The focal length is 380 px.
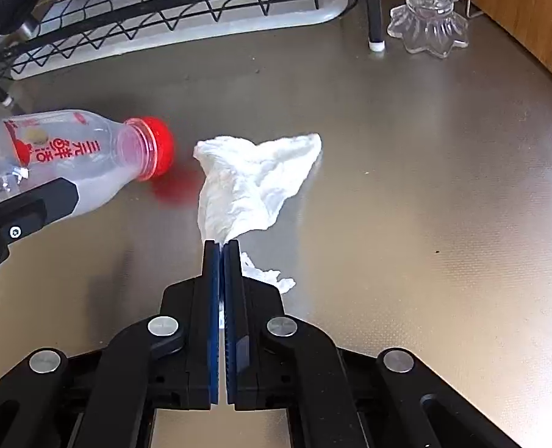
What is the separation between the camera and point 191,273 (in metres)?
0.214

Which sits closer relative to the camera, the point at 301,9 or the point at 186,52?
the point at 301,9

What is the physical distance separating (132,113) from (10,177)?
15.7 centimetres

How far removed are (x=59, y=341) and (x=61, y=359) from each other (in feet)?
0.599

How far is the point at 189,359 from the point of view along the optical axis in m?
0.077

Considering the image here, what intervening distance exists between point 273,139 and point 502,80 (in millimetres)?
174

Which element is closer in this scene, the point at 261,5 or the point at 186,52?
the point at 261,5

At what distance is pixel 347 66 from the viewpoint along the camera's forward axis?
252 millimetres

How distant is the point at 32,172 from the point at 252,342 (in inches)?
5.27

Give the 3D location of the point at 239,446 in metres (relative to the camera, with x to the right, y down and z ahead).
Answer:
(-0.014, 0.117, 0.170)

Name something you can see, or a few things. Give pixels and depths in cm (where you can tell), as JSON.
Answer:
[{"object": "crumpled white tissue", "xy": [252, 181]}, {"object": "bottle", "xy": [58, 151], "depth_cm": 15.7}]

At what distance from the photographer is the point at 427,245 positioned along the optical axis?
19.3 cm

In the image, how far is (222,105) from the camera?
26.2 cm

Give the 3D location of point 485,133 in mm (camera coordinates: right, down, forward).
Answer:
(136, -51, 209)

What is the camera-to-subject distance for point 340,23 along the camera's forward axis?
272mm

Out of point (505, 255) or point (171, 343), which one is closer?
point (171, 343)

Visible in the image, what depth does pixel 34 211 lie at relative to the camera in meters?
0.138

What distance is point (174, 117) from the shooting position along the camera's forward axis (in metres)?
0.267
